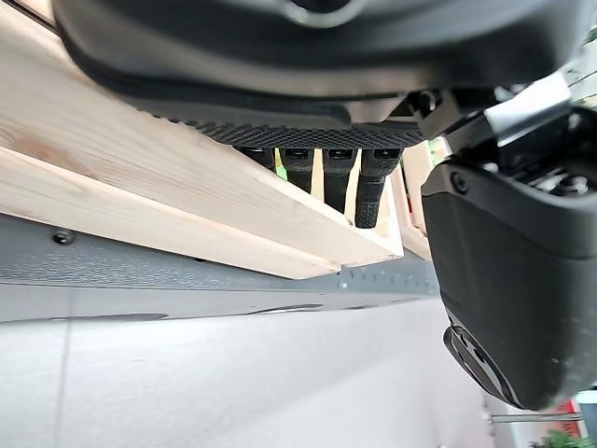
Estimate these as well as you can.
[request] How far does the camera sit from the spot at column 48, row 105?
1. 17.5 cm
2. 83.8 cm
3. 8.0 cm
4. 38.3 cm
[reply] 3.
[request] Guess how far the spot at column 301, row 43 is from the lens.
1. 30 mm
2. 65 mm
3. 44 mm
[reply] 3.
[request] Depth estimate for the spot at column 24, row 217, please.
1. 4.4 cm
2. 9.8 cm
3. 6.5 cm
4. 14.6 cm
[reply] 4.
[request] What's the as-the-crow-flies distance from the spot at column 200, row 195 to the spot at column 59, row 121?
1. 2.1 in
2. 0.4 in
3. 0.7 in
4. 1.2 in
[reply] 1.
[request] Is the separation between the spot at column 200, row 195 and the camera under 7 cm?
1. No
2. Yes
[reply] 1.
